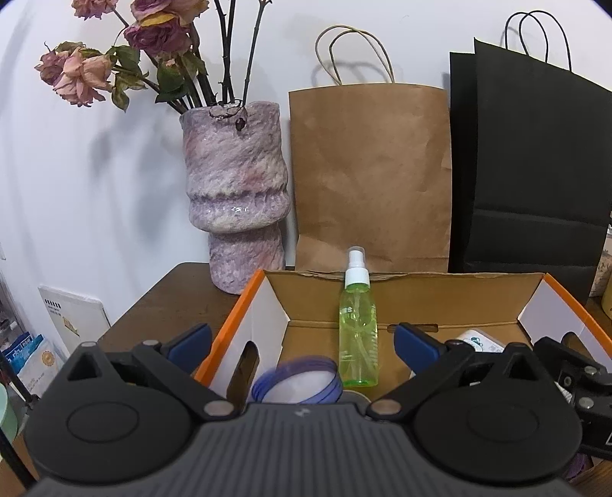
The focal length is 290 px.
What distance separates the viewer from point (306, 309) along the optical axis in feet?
0.98

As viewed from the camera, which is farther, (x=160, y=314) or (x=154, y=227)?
(x=154, y=227)

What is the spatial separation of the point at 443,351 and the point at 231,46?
45.7cm

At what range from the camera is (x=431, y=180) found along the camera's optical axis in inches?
12.28

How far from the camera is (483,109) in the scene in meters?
0.23

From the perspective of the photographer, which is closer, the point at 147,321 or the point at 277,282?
the point at 277,282

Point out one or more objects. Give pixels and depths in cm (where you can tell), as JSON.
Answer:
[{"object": "wooden table", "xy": [168, 302], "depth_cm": 36.1}, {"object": "brown paper bag", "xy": [369, 172], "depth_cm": 32.6}, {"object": "open cardboard box", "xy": [417, 302], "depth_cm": 28.0}, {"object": "green spray bottle", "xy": [357, 325], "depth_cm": 22.7}, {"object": "purple-rimmed lid", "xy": [296, 386]}]

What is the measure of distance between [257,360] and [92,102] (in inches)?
12.42

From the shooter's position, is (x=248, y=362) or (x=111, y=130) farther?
(x=111, y=130)

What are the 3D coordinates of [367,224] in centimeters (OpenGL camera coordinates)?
(7.9, 3.7, -34.6)

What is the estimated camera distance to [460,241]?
30.9 cm

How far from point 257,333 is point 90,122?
564mm

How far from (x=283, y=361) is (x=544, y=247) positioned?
1.130 ft

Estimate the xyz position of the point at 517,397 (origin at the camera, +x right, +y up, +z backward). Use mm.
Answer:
(55, -37, -51)

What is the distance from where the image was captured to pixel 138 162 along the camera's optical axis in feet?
1.46

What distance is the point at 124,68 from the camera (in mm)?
260

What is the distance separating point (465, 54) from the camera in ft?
0.78

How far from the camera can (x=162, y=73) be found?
26.0cm
